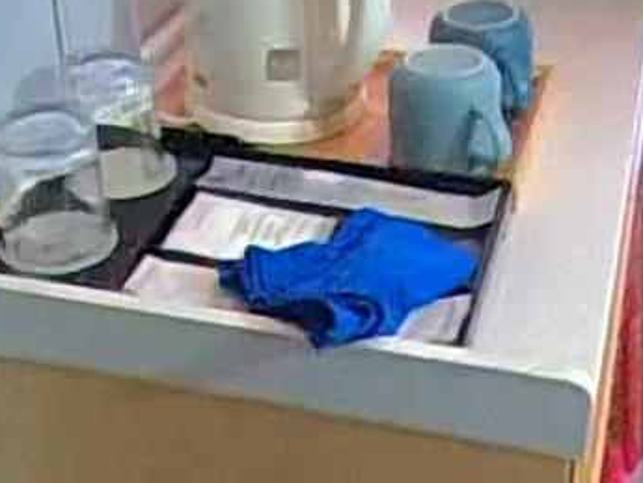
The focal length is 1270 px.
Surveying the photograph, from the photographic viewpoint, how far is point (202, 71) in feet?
2.861

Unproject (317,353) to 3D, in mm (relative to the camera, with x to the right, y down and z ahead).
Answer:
(-2, 60, 684)

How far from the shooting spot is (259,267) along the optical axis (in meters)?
0.727

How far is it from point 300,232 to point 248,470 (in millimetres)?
157

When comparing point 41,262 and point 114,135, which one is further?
point 114,135

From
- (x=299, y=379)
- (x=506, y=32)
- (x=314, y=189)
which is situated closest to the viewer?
(x=299, y=379)

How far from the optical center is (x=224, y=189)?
83.5 centimetres

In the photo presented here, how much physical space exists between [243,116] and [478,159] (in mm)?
171

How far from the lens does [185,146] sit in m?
0.864

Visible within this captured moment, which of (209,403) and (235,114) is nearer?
(209,403)

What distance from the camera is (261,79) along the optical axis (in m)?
0.874

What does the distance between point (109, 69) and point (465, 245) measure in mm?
250

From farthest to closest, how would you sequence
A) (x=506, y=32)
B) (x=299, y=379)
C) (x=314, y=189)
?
(x=506, y=32), (x=314, y=189), (x=299, y=379)

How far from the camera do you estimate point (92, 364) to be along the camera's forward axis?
0.733 metres

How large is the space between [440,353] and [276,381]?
3.71 inches

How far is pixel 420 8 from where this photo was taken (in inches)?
39.63

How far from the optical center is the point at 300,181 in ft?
2.712

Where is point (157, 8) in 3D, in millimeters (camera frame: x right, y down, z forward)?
(-121, -172, 930)

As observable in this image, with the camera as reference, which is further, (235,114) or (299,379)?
(235,114)

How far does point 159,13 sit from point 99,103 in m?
0.143

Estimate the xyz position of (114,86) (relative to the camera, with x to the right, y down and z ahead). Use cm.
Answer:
(-13.2, -9.9, 80.7)

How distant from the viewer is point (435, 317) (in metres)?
0.721

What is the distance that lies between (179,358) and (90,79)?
0.666 ft
